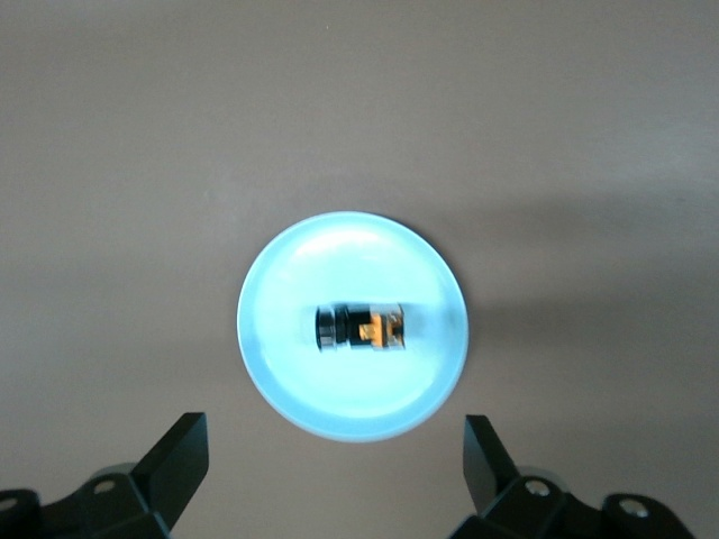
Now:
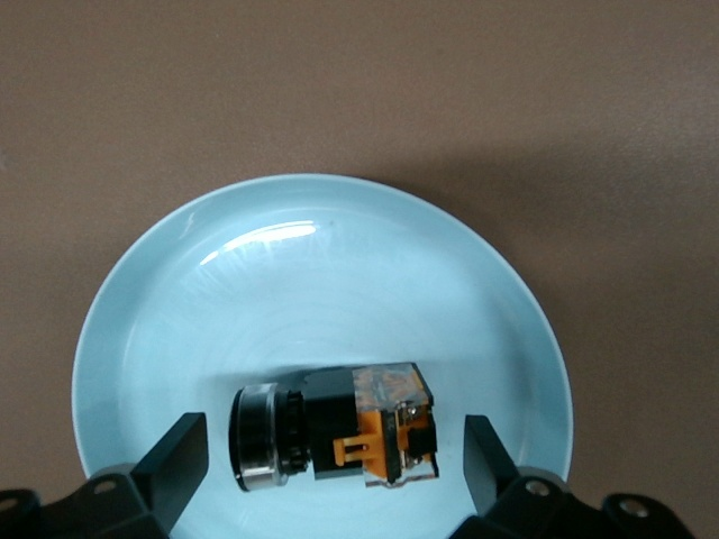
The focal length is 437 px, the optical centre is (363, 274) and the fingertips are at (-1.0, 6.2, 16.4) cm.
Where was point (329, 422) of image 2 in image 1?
[358, 320]
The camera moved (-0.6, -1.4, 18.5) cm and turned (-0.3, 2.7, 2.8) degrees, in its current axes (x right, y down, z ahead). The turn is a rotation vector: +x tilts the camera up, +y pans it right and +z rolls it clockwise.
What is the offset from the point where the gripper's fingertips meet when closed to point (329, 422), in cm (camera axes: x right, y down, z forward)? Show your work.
In image 1: (358, 320)
Lens distortion: small
Without the rotation = (358, 320) rotated by (0.3, -2.7, -2.8) degrees = (340, 318)
Disparity in y = 318 − 422 = -104 px
Pixels from centre = 318 − 274 = 44 px
Depth = (focal length × move down − pixels from centre × move ahead) / disparity = (437 × (-1.4) − 44 × 18.5) / (-104) = (-611.8 − 814) / (-104) = -1425.8 / (-104) = 13.7 cm
Right of the camera = (x − centre x) × depth / focal length = (329 − 363) × 13.7 / 437 = -1.1 cm
Down from the camera = (y − centre y) × depth / focal length = (422 − 274) × 13.7 / 437 = 4.6 cm
Offset = (right, down, depth) − fingertips = (-1.1, 4.6, 13.7) − (-1.0, 6.2, 16.4) = (-0.1, -1.6, -2.7) cm
Between the fingers? maybe
